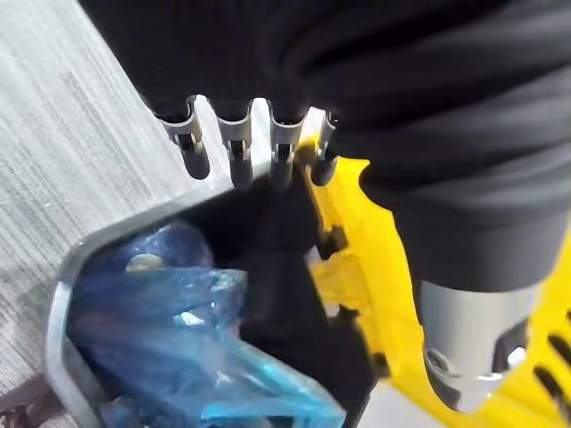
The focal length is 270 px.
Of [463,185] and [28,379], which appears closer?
[463,185]

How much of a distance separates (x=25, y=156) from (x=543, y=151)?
59.6 cm

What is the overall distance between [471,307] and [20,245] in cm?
56.0

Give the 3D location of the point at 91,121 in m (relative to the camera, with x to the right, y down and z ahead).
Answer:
(-0.359, -0.182, 0.485)

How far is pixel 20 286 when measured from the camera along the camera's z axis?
39.7 cm

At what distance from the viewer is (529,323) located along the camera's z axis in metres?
0.103

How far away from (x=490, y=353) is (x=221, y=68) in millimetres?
146

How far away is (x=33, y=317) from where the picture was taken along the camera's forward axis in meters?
0.404

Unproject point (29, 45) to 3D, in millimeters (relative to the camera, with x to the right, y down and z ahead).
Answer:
(-428, -290, 432)

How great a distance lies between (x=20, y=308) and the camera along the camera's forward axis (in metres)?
0.395

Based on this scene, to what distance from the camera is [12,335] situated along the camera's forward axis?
38.4cm

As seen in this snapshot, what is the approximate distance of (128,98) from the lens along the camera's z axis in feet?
1.748

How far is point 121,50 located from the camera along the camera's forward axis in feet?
0.241

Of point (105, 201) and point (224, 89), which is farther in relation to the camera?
point (105, 201)

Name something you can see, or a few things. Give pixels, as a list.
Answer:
- large black trash can (61,294)

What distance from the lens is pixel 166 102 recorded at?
0.315 ft

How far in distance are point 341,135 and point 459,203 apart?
3.6cm

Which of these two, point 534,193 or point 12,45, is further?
point 12,45
